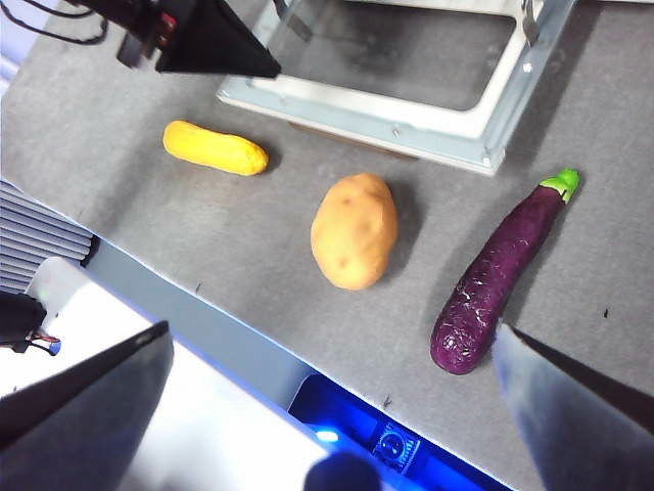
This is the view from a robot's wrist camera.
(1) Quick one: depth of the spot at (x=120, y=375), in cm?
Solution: 10.1 centimetres.
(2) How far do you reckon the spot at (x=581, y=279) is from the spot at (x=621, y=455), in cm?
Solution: 26.1 centimetres.
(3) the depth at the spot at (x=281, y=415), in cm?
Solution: 38.9 centimetres.
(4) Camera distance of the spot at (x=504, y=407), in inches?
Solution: 12.4 inches.
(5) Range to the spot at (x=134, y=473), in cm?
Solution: 42.7 centimetres.
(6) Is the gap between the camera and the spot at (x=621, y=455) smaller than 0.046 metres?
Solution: Nope.
